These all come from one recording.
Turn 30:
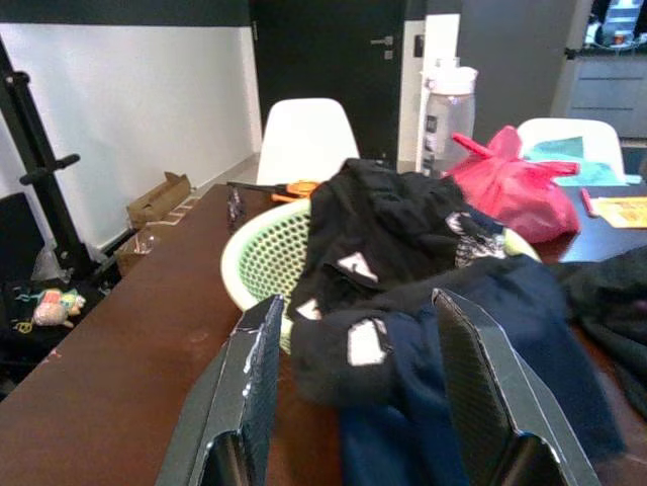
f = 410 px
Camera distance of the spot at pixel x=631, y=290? ~0.403 meters
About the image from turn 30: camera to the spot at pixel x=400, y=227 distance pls ~0.428 meters
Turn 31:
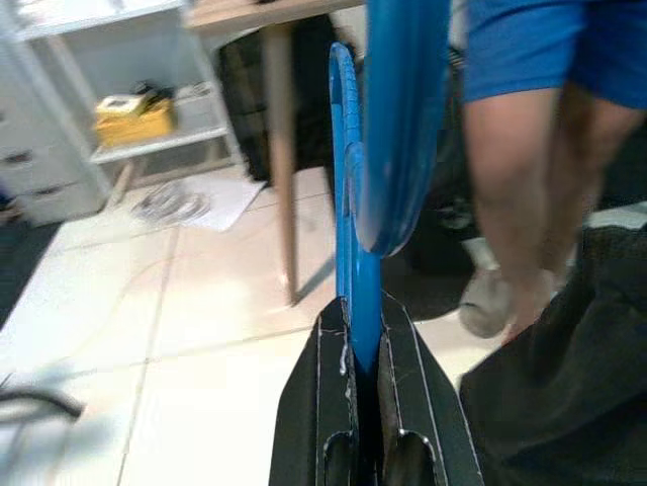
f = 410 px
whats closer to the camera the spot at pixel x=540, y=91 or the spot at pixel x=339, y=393 The spot at pixel x=339, y=393
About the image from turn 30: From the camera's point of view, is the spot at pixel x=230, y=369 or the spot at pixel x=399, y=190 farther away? The spot at pixel x=399, y=190
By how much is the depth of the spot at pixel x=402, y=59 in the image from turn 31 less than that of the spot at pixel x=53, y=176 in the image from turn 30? 1.306 meters
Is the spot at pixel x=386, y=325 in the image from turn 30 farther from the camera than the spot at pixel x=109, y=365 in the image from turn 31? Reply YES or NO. NO
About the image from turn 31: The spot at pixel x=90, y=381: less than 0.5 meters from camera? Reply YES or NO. NO
